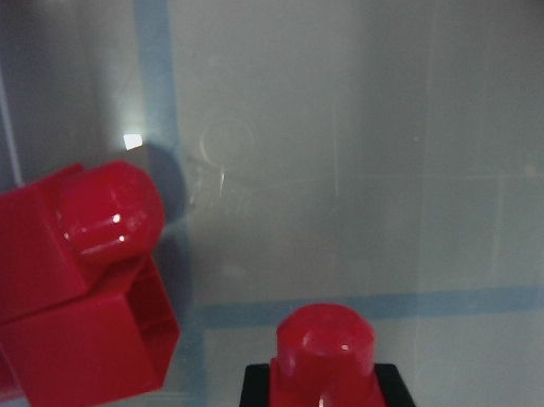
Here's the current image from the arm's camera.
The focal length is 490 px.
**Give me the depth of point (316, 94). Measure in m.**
Approximately 0.153 meters.

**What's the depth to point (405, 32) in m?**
That's 0.150 meters.

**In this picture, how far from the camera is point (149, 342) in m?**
I'd say 0.138 meters.

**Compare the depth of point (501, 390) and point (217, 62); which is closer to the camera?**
Point (217, 62) is nearer the lens.

